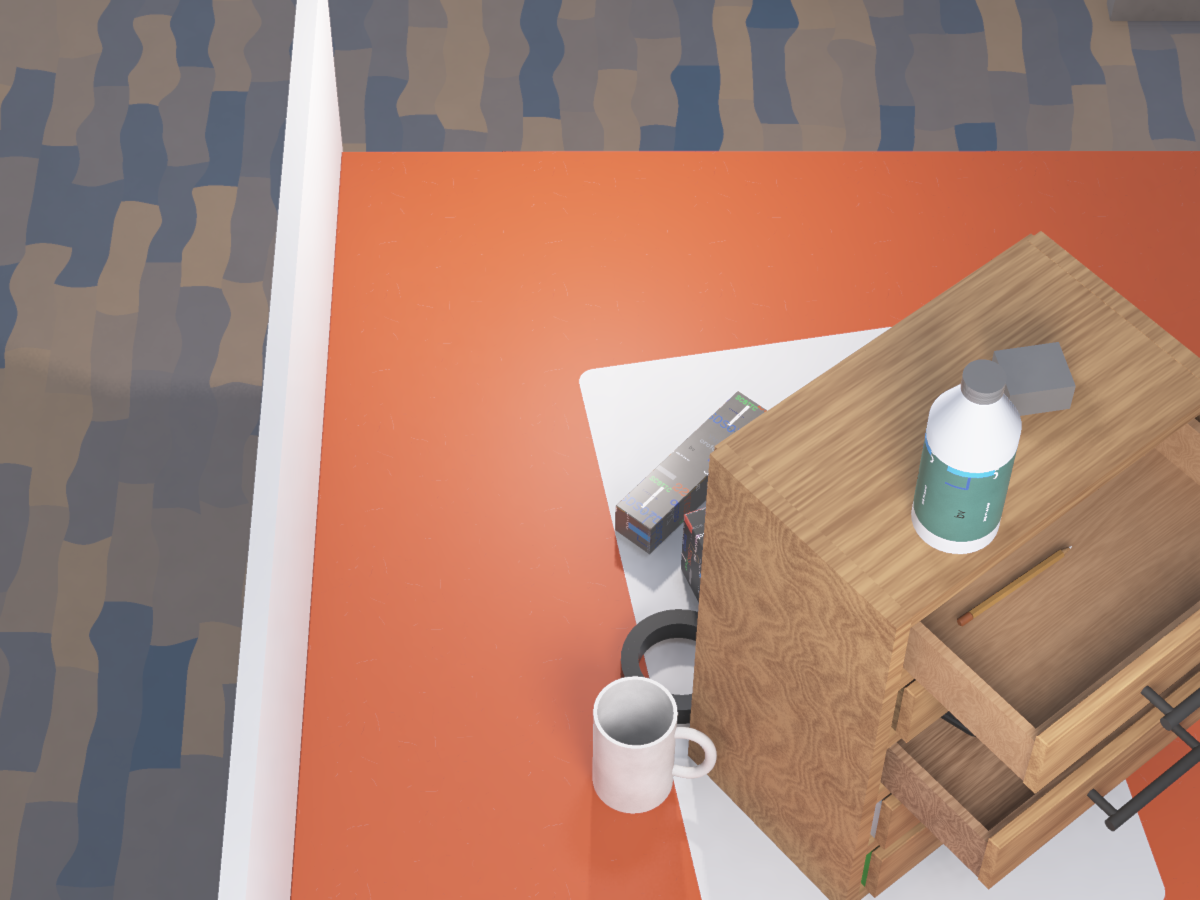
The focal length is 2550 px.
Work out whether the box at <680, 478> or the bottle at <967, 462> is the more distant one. box
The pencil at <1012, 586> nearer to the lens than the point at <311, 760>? Yep
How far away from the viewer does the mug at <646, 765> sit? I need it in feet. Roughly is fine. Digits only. 7
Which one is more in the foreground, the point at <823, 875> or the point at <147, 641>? point at <823, 875>
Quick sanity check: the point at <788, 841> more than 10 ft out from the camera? Nope
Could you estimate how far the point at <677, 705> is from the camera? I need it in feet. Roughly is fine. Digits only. 7
